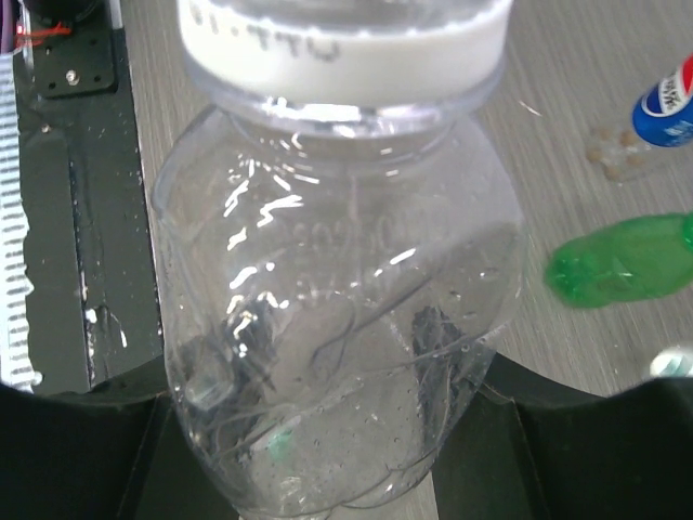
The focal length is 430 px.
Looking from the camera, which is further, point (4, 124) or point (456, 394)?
point (4, 124)

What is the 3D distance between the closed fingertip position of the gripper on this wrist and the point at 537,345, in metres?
0.278

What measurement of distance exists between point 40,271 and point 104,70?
0.628 ft

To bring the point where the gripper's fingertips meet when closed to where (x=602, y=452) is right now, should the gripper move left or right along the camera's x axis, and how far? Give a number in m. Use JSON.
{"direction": "right", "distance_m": 0.029}

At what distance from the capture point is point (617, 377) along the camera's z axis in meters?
0.363

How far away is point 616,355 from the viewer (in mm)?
367

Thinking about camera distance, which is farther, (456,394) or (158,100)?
(158,100)

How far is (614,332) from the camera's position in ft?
1.217

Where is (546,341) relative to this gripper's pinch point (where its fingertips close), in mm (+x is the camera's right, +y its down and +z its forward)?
(175, 53, 217)

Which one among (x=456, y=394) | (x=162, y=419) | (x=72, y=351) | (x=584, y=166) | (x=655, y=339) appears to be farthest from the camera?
(x=584, y=166)

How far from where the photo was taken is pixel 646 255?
0.264 meters

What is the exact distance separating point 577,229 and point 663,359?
133 mm

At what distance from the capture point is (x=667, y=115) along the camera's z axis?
31.0 cm

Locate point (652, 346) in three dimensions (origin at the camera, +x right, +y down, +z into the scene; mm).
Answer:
(268, 76, 370)

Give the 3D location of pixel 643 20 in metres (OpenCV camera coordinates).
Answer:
(0.312, -0.253, 0.443)

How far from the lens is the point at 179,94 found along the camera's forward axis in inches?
15.63

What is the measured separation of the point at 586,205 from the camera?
395 mm

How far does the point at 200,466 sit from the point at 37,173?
396mm

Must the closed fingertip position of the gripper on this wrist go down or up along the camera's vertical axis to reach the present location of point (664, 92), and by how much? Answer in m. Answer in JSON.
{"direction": "up", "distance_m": 0.141}

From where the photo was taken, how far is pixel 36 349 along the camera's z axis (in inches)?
13.39

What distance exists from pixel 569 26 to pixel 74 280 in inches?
21.07

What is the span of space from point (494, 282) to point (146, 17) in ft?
1.375

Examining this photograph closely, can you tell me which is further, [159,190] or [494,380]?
[159,190]

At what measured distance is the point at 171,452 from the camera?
70 mm

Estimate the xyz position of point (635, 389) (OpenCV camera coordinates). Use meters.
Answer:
(0.026, 0.012, 0.038)

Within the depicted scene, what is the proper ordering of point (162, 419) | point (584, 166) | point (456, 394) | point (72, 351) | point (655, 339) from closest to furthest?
point (162, 419)
point (456, 394)
point (72, 351)
point (655, 339)
point (584, 166)

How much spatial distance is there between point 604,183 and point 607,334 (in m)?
0.142
